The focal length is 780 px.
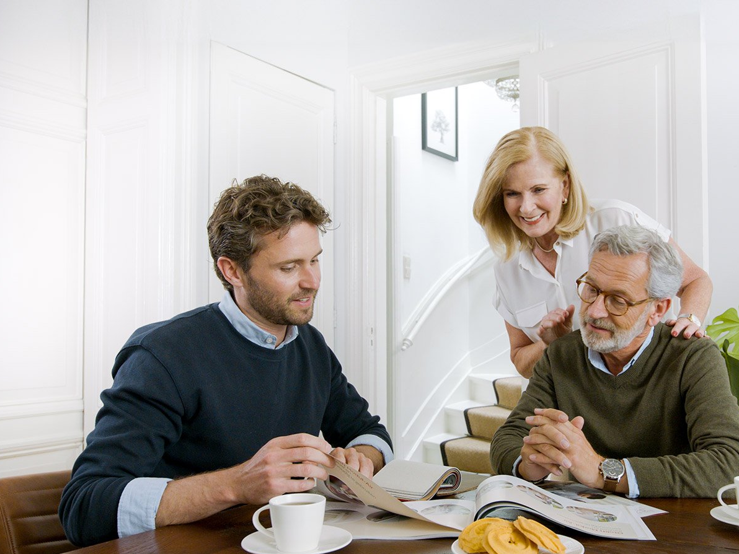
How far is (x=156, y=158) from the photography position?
317cm

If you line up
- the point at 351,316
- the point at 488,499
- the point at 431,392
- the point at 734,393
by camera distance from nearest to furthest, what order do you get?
the point at 488,499 → the point at 734,393 → the point at 351,316 → the point at 431,392

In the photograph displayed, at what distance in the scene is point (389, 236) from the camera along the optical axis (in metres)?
4.16

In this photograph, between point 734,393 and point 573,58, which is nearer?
point 734,393

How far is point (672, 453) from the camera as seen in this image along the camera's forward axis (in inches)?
62.4

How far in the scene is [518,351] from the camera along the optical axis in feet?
7.30

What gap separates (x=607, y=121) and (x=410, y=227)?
1.96 m

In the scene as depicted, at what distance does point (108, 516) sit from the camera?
4.29 feet

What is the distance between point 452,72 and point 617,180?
3.40 ft

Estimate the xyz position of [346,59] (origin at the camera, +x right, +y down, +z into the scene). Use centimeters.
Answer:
(-11, -112, 402)

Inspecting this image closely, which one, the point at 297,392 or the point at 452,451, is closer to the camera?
the point at 297,392

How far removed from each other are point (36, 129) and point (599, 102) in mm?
2228

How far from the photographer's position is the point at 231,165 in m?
3.42

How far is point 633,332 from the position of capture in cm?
163

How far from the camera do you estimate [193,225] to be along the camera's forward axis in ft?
10.6

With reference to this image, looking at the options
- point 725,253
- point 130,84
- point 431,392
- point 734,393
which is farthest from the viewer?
point 431,392

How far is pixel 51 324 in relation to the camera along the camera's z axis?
3.27m

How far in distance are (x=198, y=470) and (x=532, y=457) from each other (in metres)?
0.67

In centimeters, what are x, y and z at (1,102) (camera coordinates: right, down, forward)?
(-139, -66, 314)

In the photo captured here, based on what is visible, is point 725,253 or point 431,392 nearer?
point 725,253

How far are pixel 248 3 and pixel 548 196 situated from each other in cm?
199

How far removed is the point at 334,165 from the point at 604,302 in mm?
2433

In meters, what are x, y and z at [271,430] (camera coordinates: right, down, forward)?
(-0.20, 0.33, 1.69)
